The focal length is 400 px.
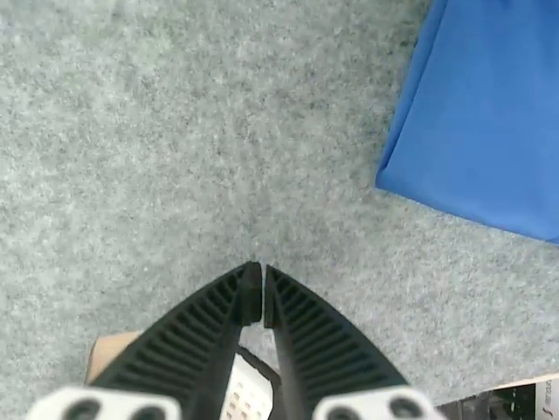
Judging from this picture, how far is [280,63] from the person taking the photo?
0.199m

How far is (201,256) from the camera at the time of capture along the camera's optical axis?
0.240 meters

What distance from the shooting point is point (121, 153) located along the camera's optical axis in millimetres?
218

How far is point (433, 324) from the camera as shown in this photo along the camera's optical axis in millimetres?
254

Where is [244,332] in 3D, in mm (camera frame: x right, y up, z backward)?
(-21, -82, -258)

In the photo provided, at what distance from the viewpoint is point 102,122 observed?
0.212 meters

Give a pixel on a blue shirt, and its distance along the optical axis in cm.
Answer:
[480,115], 18.2 cm

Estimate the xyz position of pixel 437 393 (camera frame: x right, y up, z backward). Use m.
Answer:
(0.110, -0.127, -0.272)

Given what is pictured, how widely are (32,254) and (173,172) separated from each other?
0.341 feet

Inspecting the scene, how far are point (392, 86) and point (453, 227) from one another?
9.0cm

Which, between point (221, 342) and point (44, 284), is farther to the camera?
point (44, 284)

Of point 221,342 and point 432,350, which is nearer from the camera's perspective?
point 221,342

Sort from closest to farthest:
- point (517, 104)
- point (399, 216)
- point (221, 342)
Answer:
point (221, 342), point (517, 104), point (399, 216)

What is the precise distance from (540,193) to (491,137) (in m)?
0.043

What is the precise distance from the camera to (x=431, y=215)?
0.226 meters

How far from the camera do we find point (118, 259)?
0.792 ft

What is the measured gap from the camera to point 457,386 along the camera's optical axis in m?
0.270

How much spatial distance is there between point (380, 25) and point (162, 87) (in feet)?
0.370
